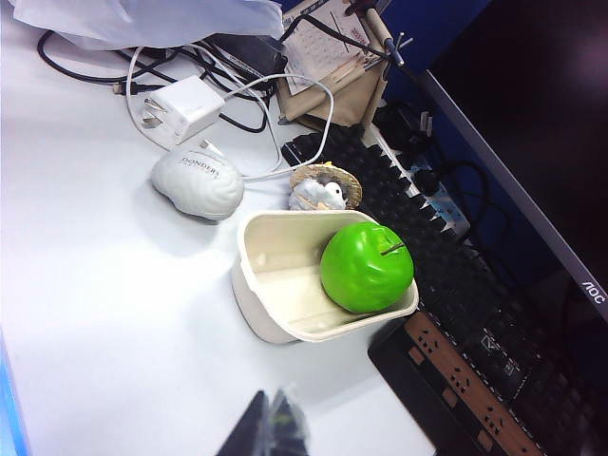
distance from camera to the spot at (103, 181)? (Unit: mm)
roughly 339 mm
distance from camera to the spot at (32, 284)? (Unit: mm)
roughly 264 mm
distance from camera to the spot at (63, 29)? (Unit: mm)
roughly 377 mm
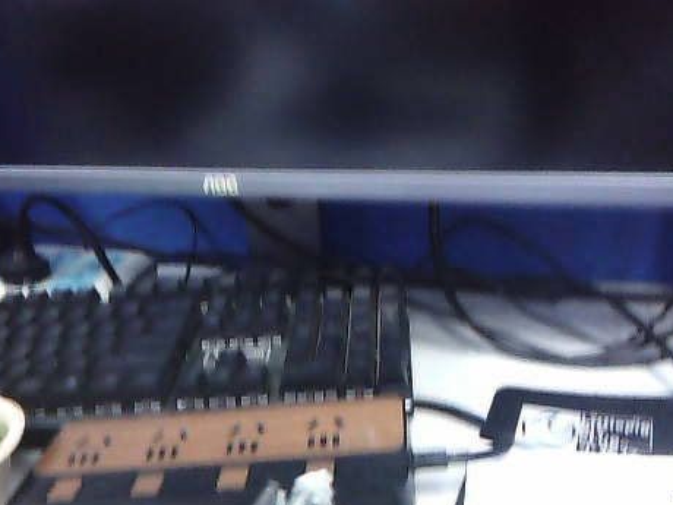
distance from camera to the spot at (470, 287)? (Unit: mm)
roughly 543 mm
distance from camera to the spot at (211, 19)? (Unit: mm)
roughly 385 mm
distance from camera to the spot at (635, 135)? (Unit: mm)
roughly 350 mm
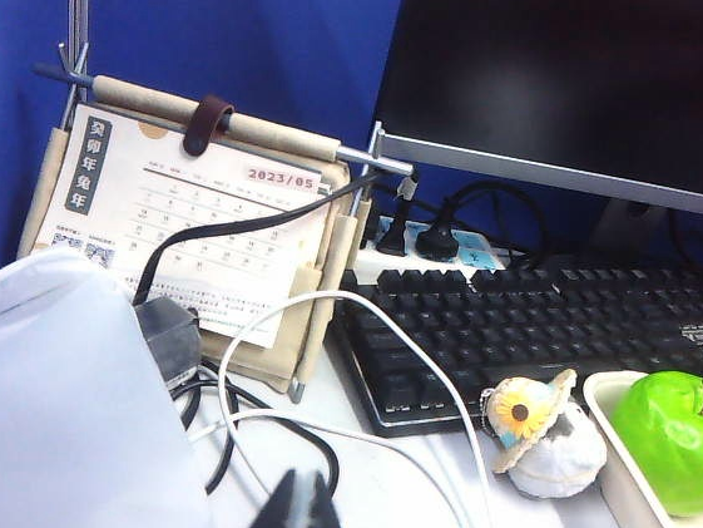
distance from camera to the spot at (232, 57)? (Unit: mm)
roughly 506 mm
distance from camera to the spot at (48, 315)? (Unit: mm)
roughly 291 mm
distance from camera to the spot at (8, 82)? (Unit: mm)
roughly 345 mm
